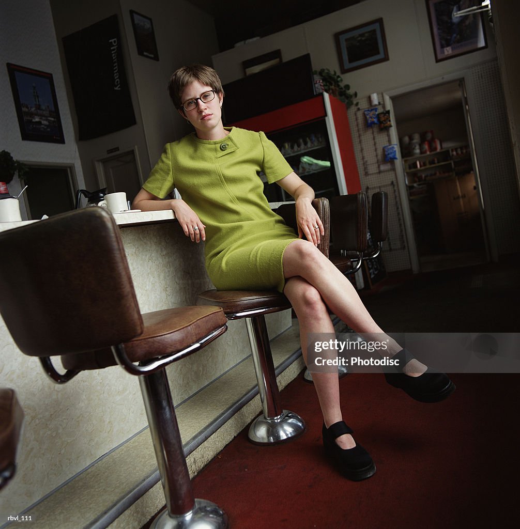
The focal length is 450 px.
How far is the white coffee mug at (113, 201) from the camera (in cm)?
170.9
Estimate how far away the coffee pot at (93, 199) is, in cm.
186.2
